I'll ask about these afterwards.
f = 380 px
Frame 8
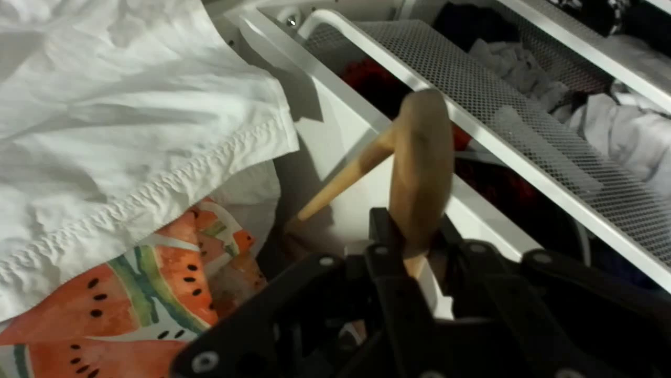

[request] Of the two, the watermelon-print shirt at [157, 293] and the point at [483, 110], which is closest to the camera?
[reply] watermelon-print shirt at [157, 293]
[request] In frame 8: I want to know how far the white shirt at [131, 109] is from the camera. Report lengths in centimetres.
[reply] 23.6
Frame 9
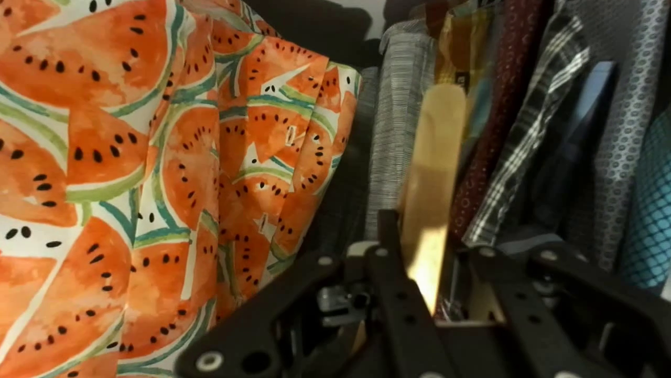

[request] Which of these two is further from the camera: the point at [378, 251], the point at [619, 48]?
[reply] point at [619, 48]
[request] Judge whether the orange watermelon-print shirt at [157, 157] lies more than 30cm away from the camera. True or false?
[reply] false
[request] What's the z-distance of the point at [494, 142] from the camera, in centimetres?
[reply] 26.0
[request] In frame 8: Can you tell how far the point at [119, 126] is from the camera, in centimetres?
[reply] 22.8
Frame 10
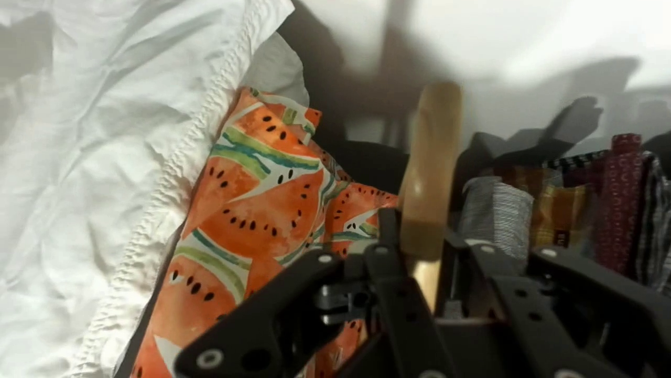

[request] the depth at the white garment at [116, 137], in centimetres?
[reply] 24.7
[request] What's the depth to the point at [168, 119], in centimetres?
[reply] 25.6
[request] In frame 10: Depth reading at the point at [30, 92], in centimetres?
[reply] 24.5
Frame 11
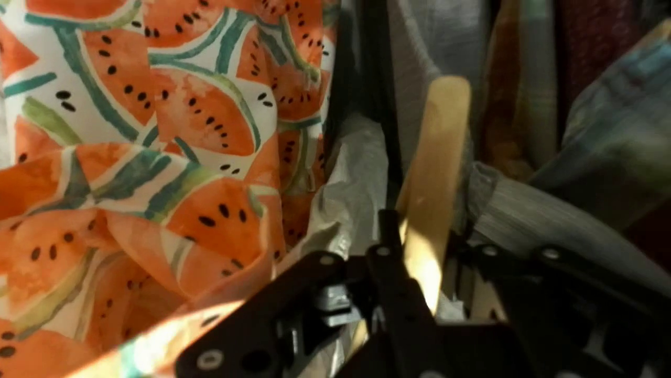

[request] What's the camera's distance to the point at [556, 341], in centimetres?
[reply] 7.9
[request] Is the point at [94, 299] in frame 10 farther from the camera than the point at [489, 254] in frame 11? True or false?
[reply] true
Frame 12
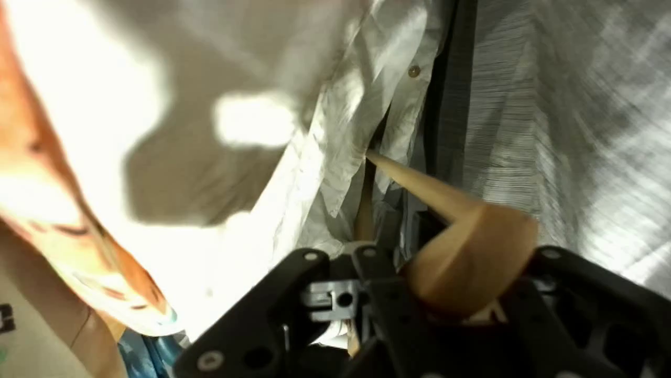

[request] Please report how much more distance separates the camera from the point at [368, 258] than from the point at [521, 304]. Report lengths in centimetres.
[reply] 2.9
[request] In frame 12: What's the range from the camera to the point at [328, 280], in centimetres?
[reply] 11.7
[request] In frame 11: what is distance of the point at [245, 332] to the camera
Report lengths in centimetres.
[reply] 9.0
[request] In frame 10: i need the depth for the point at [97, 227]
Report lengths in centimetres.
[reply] 24.0
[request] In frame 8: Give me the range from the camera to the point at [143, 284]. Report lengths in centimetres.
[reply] 22.8
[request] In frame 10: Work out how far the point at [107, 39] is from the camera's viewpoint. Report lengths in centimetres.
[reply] 27.5
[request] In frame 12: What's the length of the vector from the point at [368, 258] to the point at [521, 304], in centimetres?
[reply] 4.6
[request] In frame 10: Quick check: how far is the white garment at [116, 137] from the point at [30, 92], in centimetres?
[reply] 6.0
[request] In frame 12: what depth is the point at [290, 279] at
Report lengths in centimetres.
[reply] 11.1
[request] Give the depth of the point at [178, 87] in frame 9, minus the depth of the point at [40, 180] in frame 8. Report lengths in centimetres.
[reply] 6.4
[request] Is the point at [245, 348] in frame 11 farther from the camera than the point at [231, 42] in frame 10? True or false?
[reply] false
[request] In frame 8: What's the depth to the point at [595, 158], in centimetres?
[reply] 35.7
